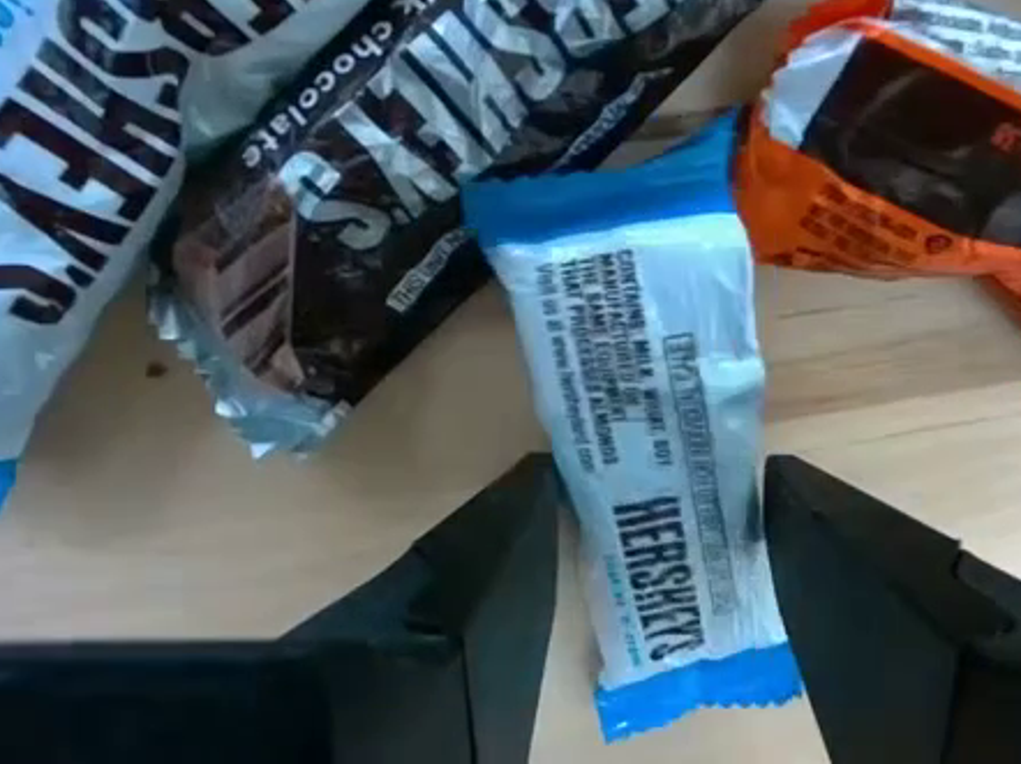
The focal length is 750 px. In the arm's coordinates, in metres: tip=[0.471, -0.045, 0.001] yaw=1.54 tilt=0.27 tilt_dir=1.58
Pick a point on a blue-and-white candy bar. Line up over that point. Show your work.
Blue-and-white candy bar: at (647, 428)
Going straight down, the gripper lands at: (664, 486)
Offset right in the image ≈ -0.007 m
Offset up in the image ≈ 0.015 m
Image right, in the arm's axes = (cos(yaw), sin(yaw)) = (cos(1.54), sin(1.54)) = (0.031, 1.000)
Image up, in the arm's axes = (-sin(yaw), cos(yaw)) = (-1.000, 0.031)
Move = offset right × image right + offset up × image up = -0.007 × (0.031, 1.000) + 0.015 × (-1.000, 0.031) = (-0.015, -0.007) m
New position = tip + move = (0.471, -0.045) + (-0.015, -0.007) = (0.456, -0.052) m
Length of the move = √((-0.015)² + (-0.007)²) = 0.017 m
Lined up before moving (within 0.02 m)? 0.017 < 0.02, so yes
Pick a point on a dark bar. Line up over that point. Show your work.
Dark bar: at (370, 153)
Going straight down, the gripper lands at: (664, 486)
Offset right in the image ≈ -0.037 m
Offset up in the image ≈ 0.049 m
Image right, in the arm's axes = (cos(yaw), sin(yaw)) = (cos(1.54), sin(1.54)) = (0.031, 1.000)
Image up, in the arm's axes = (-sin(yaw), cos(yaw)) = (-1.000, 0.031)
Move = offset right × image right + offset up × image up = -0.037 × (0.031, 1.000) + 0.049 × (-1.000, 0.031) = (-0.050, -0.035) m
New position = tip + move = (0.471, -0.045) + (-0.050, -0.035) = (0.421, -0.080) m
Length of the move = √((-0.050)² + (-0.035)²) = 0.061 m
Lined up before moving (within 0.02 m)? 0.061 ≥ 0.02, so no
